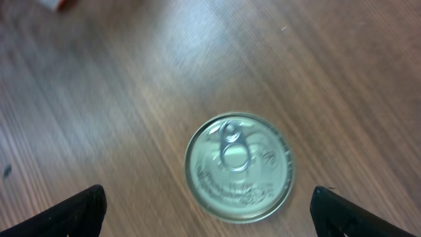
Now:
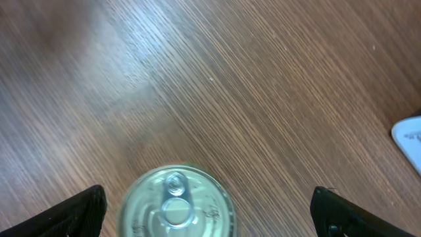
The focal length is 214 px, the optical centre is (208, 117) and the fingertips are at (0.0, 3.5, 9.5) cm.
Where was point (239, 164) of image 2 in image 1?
[308, 114]
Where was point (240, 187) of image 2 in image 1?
[307, 136]
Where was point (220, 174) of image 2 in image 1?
[286, 121]
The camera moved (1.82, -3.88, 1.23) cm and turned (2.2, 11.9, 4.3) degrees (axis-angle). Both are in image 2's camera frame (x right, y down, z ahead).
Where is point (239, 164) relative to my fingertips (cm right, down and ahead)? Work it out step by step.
In image 1: (308, 114)
Lens distortion: small
Corrected for the turn = (308, 114) rotated by (-2.2, -11.9, -4.3) degrees = (258, 117)
Parallax in y = 117 - 164 = -47 px
Pixels from centre = 117 - 117 = 0 px
Depth = (focal length * move down - pixels from centre * move ahead) / parallax = (214 * (-3.88) - 0 * 1.23) / (-47) = (-830.32 - 0) / (-47) = -830.32 / (-47) = 17.7 cm
Right of the camera = (x - centre x) * depth / focal length = (239 - 208) * 17.7 / 214 = 2.6 cm
Down from the camera = (y - centre y) * depth / focal length = (164 - 117) * 17.7 / 214 = 3.9 cm
From the fingertips = (right, down, depth) - fingertips = (2.6, 3.9, 17.7) - (0.0, 3.5, 9.5) = (2.6, 0.4, 8.2) cm
Would the fingertips close on that exact spot? no
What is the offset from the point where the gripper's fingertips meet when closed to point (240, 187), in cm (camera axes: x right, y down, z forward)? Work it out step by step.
In image 1: (307, 136)
Lens distortion: small
Corrected for the turn = (307, 136) rotated by (-2.2, -11.9, -4.3) degrees = (259, 137)
Parallax in y = 137 - 187 = -50 px
Pixels from centre = 137 - 117 = 20 px
Depth = (focal length * move down - pixels from centre * move ahead) / parallax = (214 * (-3.88) - 20 * 1.23) / (-50) = (-830.32 - 24.6) / (-50) = -854.92 / (-50) = 17.1 cm
Right of the camera = (x - centre x) * depth / focal length = (240 - 208) * 17.1 / 214 = 2.6 cm
Down from the camera = (y - centre y) * depth / focal length = (187 - 117) * 17.1 / 214 = 5.6 cm
From the fingertips = (right, down, depth) - fingertips = (2.6, 5.6, 17.1) - (0.0, 3.5, 9.5) = (2.6, 2.1, 7.6) cm
Would the fingertips close on that exact spot? no
